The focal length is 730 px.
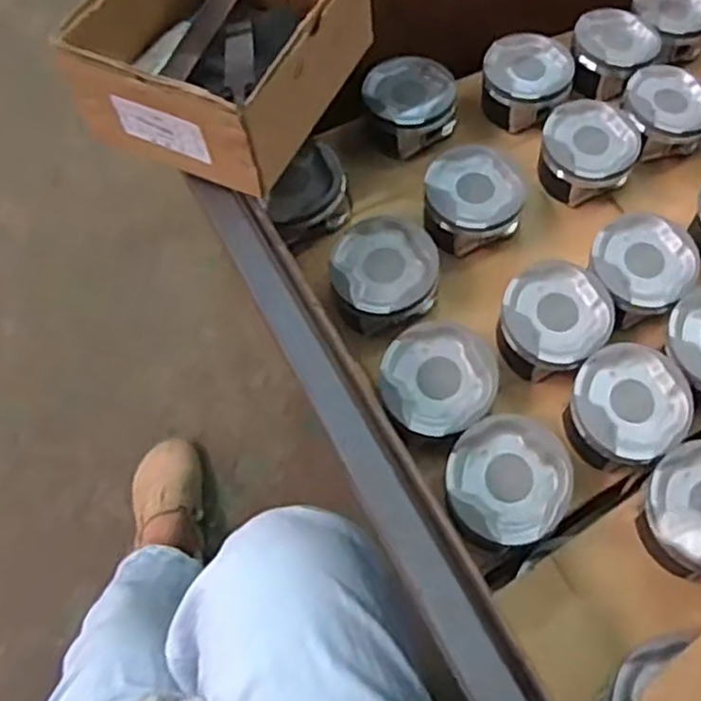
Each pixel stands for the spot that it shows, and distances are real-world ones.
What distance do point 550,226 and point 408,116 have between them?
0.572ft

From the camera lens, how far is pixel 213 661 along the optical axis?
0.559 meters

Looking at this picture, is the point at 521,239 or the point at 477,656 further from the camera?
the point at 521,239

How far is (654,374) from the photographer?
1.829 feet

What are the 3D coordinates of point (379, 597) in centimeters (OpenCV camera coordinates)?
(2.5, 18.0, 56.8)

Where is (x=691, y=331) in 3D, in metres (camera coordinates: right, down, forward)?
(0.282, -0.015, 0.569)

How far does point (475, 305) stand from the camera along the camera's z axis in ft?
2.139

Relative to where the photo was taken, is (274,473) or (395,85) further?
(274,473)

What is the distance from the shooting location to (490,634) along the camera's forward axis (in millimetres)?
429

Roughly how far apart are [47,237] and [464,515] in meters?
0.955

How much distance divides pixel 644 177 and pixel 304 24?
38.6cm

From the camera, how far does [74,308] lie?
120.9 centimetres

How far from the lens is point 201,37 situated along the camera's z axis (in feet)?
1.810

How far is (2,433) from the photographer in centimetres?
114.3

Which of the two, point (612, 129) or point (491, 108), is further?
point (491, 108)

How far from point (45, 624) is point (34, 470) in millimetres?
204

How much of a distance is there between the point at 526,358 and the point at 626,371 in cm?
8.1

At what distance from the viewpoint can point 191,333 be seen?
3.965 feet

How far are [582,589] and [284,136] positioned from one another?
40.4cm

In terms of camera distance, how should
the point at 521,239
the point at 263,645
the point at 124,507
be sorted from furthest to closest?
1. the point at 124,507
2. the point at 521,239
3. the point at 263,645

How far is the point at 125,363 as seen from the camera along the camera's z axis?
119.0 cm

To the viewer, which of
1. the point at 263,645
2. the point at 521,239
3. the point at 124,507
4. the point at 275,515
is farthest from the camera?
the point at 124,507

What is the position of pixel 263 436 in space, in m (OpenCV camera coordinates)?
(-0.127, 0.128, 1.198)
